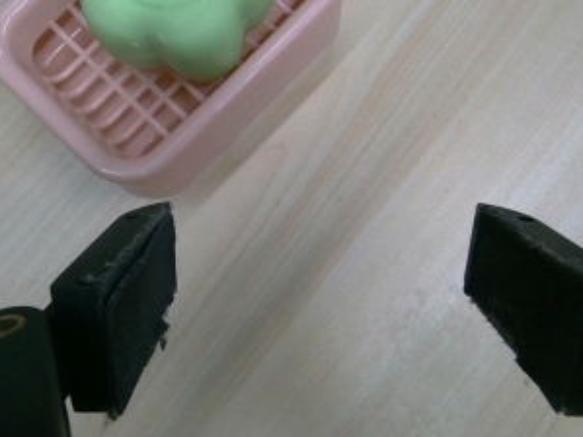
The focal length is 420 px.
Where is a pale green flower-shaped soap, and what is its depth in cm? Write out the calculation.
Location: (170, 16)
Edges: (88, 24), (256, 24)
Span in the image = 256 - 88 = 168 px
Actual span ~ 5.5 cm
Distance from the camera = focal length * actual span / span in the image = 420 * 5.5 / 168 = 13.8 cm
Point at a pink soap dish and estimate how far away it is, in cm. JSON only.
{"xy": [145, 123], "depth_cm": 16.4}
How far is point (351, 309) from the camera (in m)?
0.172
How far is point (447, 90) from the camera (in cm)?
18.2
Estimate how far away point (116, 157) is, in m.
0.146
